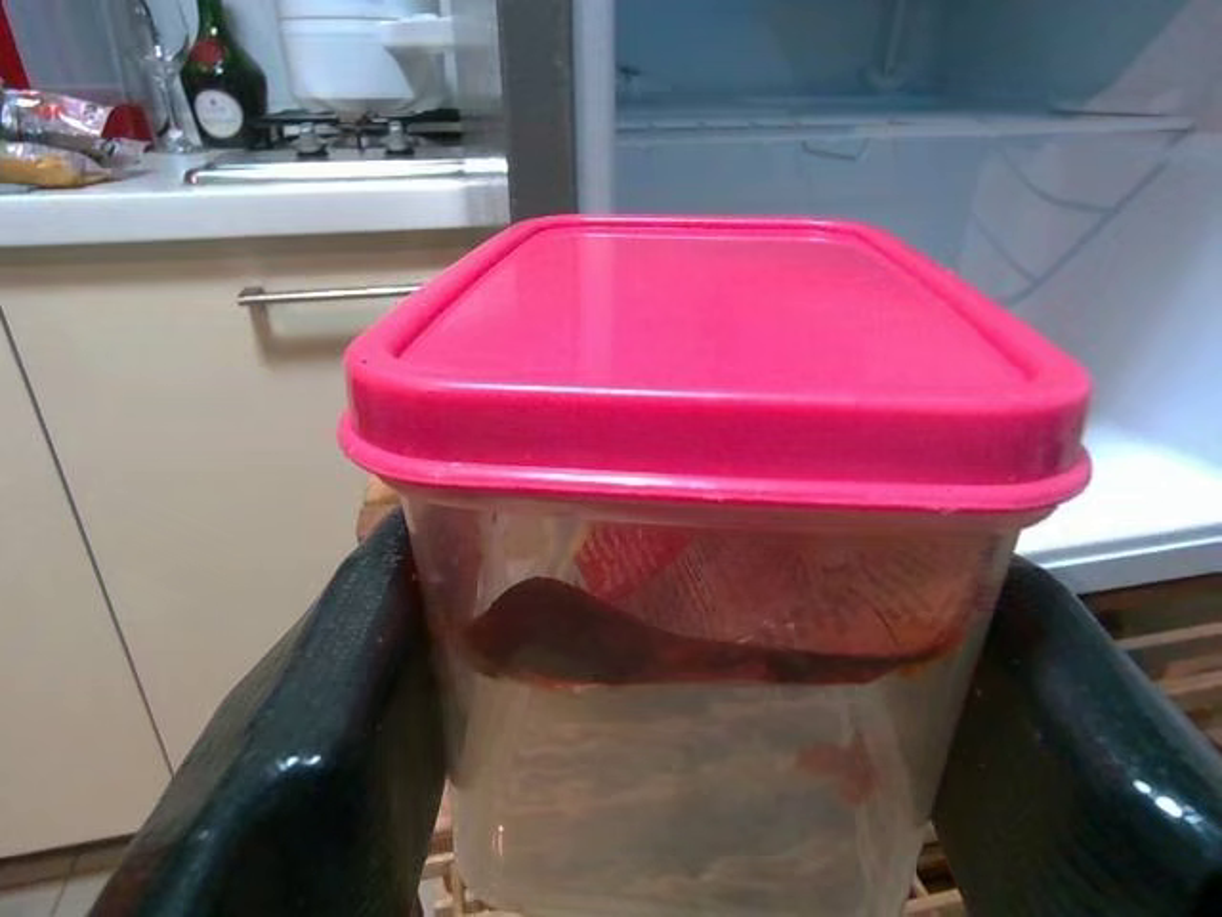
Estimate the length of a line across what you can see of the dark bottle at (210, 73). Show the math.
Actual size ≈ 9.4 cm
Opposite edges: (182, 73), (262, 73)
Size in pixels = 262 − 182 = 80 px
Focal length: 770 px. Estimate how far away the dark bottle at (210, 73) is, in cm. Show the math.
Depth = focal length × actual size ÷ size in pixels = 770 × 9.4 ÷ 80 = 90.5 cm
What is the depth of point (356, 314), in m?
0.712
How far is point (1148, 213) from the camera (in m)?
0.449
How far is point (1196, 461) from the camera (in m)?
0.436
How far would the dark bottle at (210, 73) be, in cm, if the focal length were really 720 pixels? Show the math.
Depth = focal length × actual size ÷ size in pixels = 720 × 9.4 ÷ 80 = 84.6 cm
